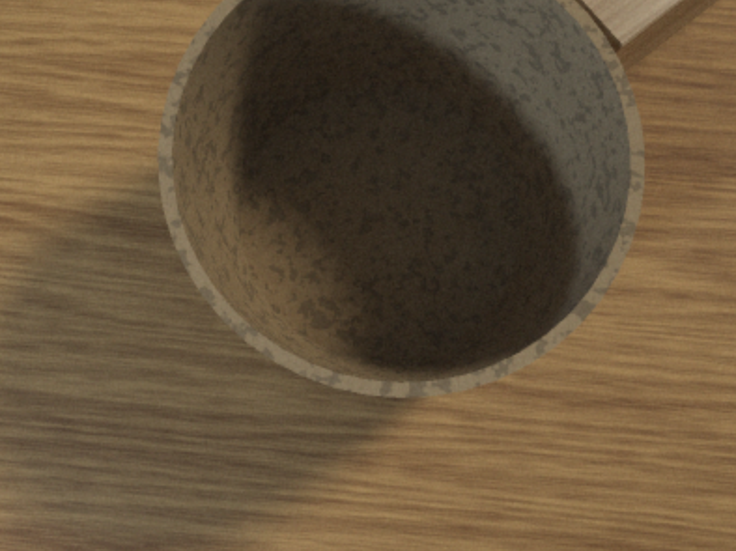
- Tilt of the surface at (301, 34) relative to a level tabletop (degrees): 86
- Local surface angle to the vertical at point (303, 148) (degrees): 90
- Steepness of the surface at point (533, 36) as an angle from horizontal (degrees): 88
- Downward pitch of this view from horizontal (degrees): 82
